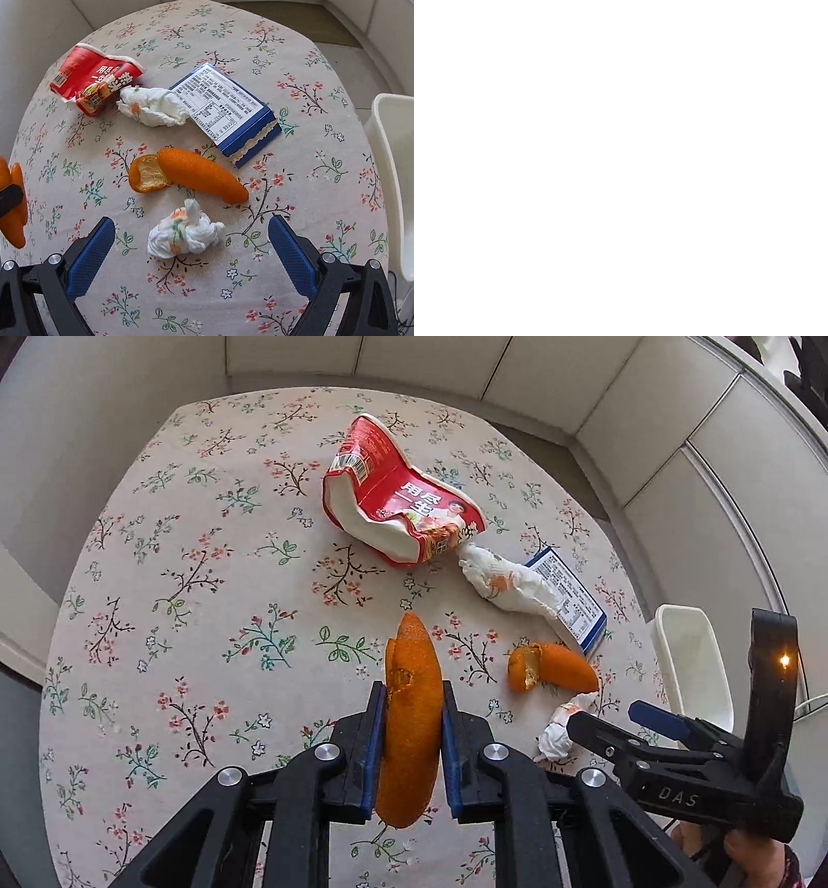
(1) The crushed red cup at (93,82) and the crumpled tissue at (186,234): which of them is farther from the lens?
(a) the crushed red cup
(b) the crumpled tissue
Solution: (a) the crushed red cup
(2) Of the spot at (231,102) and the spot at (192,8), which sits deeper in the scene?
(a) the spot at (192,8)
(b) the spot at (231,102)
Solution: (a) the spot at (192,8)
(3) Report the depth value at the spot at (28,194).
(a) 31.4 cm
(b) 48.2 cm
(c) 13.4 cm
(d) 20.5 cm
Solution: (d) 20.5 cm
(4) Under 60 cm from the camera, the spot at (93,38)?
(a) Yes
(b) No
Solution: (a) Yes
